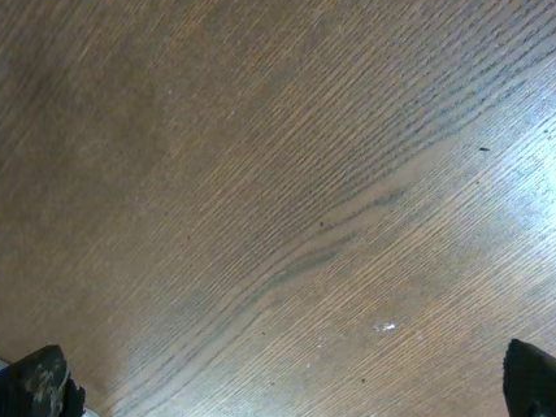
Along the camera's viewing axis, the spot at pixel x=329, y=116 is 21.7cm out.
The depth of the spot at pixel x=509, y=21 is 19.9cm.
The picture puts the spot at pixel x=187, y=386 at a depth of 28.0cm.
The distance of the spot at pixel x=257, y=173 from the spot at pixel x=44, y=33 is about 12.8cm.
